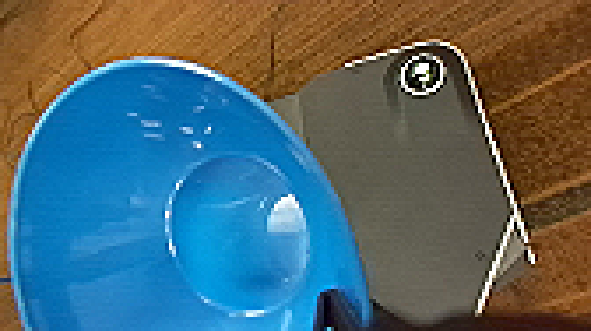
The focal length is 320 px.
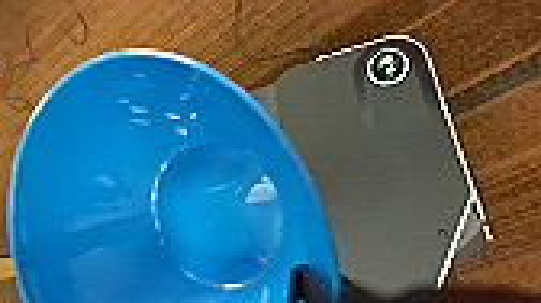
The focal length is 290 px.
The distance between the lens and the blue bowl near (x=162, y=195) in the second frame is 187 mm.
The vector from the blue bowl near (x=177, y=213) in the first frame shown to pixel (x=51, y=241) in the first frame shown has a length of 60 mm.
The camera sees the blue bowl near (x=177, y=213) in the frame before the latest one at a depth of 182 mm.
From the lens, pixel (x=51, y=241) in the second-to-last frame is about 157 mm away.
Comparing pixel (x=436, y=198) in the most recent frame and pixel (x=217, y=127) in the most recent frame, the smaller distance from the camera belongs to pixel (x=217, y=127) in the most recent frame.
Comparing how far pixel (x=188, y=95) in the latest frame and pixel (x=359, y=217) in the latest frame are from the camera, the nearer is pixel (x=188, y=95) in the latest frame.
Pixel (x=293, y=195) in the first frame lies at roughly 160 mm from the camera.
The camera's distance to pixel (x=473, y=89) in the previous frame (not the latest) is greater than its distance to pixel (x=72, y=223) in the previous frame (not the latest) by 235 mm.
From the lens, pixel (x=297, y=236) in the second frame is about 147 mm away.
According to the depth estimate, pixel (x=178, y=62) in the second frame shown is 116 mm from the camera.
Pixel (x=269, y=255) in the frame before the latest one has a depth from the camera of 172 mm.
